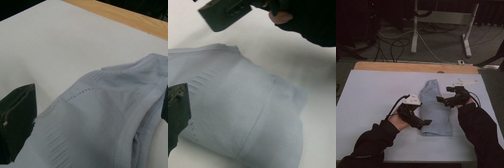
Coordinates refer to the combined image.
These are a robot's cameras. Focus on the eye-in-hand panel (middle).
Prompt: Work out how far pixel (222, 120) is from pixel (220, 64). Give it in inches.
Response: 2.9

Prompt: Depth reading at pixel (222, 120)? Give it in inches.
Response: 6.6

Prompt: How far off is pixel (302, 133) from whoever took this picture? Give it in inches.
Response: 8.1

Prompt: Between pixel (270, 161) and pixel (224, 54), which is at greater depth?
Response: pixel (224, 54)

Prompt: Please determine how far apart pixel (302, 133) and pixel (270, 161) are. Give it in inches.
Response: 2.5

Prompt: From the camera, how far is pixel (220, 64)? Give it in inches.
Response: 7.9

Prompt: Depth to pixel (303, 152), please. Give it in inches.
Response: 7.9

